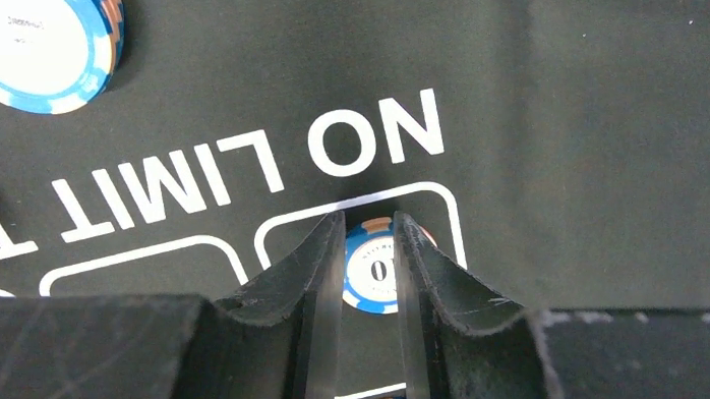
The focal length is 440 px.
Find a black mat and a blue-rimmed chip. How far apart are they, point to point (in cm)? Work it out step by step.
Black mat: pixel (625, 71), depth ~ 13.9 cm
Blue-rimmed chip: pixel (372, 277), depth ~ 15.1 cm
Offset across the image ~ 10.5 cm
Depth offset = 15.1 - 13.9 = 1.2 cm
Distance = sqrt(offset across the image**2 + depth offset**2) = sqrt(10.5**2 + 1.2**2) = 10.6 cm
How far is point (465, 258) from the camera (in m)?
0.163
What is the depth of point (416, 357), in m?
0.089
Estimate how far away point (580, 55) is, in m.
0.136
